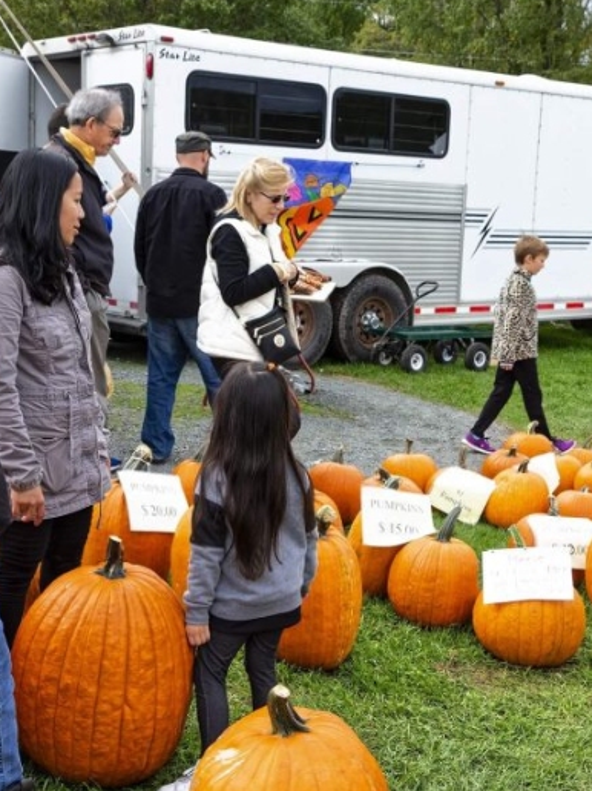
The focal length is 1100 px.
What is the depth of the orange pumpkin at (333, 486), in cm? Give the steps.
Opposite edges: (313, 464), (355, 516)
Physical size ≈ 33.8 cm
Apparent size = √((355 - 313)² + (516 - 464)²) = 67 px
Distance = focal length · physical size / apparent size = 1100 · 33.8 / 67 = 554.9 cm
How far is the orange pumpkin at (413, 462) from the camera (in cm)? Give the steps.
Opposite edges: (386, 457), (425, 491)
Physical size ≈ 28.7 cm
Apparent size = √((425 - 386)² + (491 - 457)²) = 52 px
Distance = focal length · physical size / apparent size = 1100 · 28.7 / 52 = 607.1 cm
